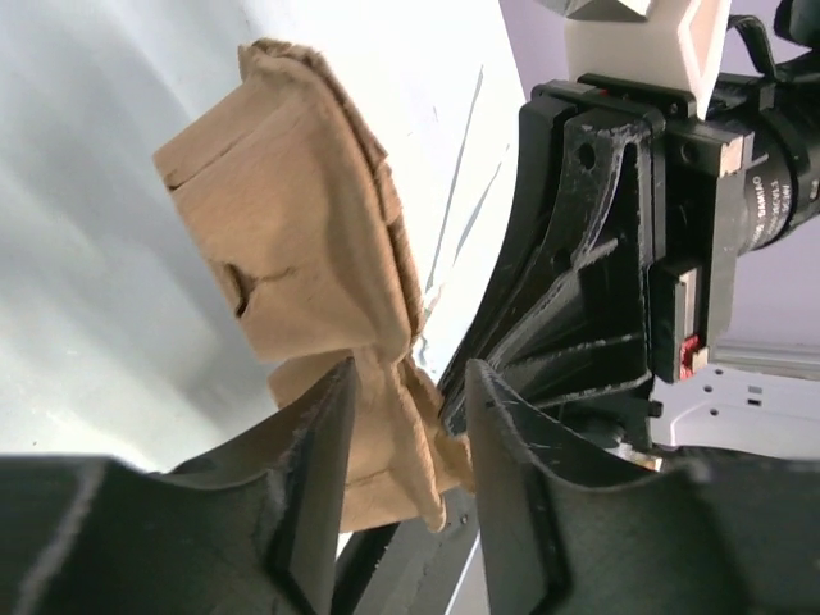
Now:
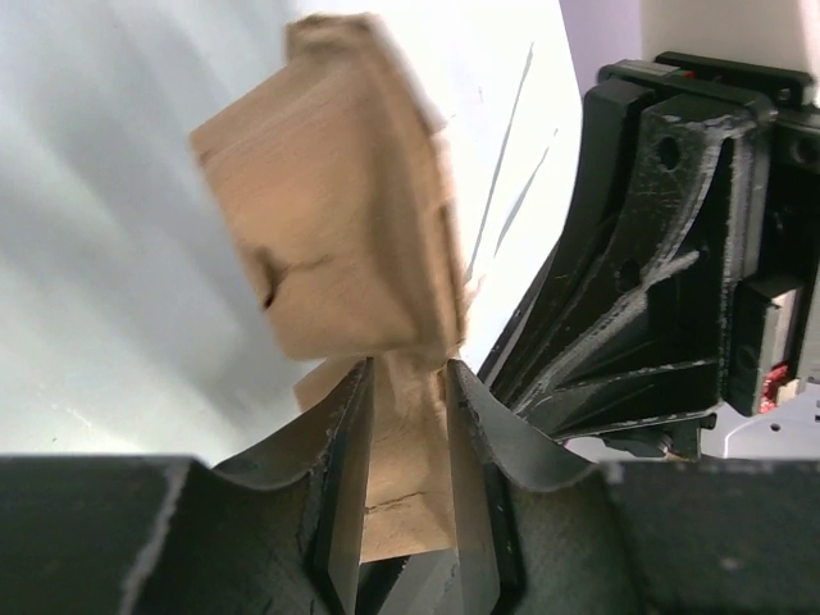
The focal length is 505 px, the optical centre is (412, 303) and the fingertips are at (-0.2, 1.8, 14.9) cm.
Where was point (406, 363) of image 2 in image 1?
[369, 356]
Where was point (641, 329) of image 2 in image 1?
[577, 309]
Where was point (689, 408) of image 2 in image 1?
[623, 379]
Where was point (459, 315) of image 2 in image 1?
[413, 314]
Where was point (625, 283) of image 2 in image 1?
[559, 268]
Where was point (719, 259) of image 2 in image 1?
[635, 245]
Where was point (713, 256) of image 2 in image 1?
[629, 243]
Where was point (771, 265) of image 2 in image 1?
[676, 249]
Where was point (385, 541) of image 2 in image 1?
[359, 514]
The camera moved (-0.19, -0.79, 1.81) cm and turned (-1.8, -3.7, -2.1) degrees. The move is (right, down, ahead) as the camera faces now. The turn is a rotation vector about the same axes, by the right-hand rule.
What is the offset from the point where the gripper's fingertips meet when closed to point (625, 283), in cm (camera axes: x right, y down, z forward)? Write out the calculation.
Same point in image 1: (559, 268)
Lens distortion: small, but the point shifts too little to triangulate reliably
Depth ≈ 14.1 cm
Right of the camera = (x − centre x) × depth ÷ focal length = (625 − 412) × 14.1 ÷ 505 = 5.9 cm
Down from the camera = (y − centre y) × depth ÷ focal length = (283 − 303) × 14.1 ÷ 505 = -0.6 cm
From the fingertips = (right, down, depth) − fingertips = (5.9, -0.6, 14.1) − (-0.2, 1.8, 14.9) = (6.1, -2.4, -0.8) cm
Between the fingers? no
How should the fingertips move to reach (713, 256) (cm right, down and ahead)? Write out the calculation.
Same point in image 1: (629, 243)
Lens distortion: small
With the camera's turn undone = (629, 243) rotated by (1.8, 3.7, 2.1) degrees = (672, 234)
Parallax in x = 672 − 713 = -41 px
Pixels from centre = 672 − 412 = 260 px
Depth = (focal length × move right − pixels from centre × move ahead) ÷ parallax = (505 × (-0.19) − 260 × 1.81) ÷ (-41) = (-95.95 − 470.6) ÷ (-41) = -566.55 ÷ (-41) = 13.8 cm
Right of the camera = (x − centre x) × depth ÷ focal length = (713 − 412) × 13.8 ÷ 505 = 8.2 cm
Down from the camera = (y − centre y) × depth ÷ focal length = (256 − 303) × 13.8 ÷ 505 = -1.3 cm
From the fingertips = (right, down, depth) − fingertips = (8.2, -1.3, 13.8) − (-0.2, 1.8, 14.9) = (8.4, -3.1, -1.1) cm
Between the fingers? no
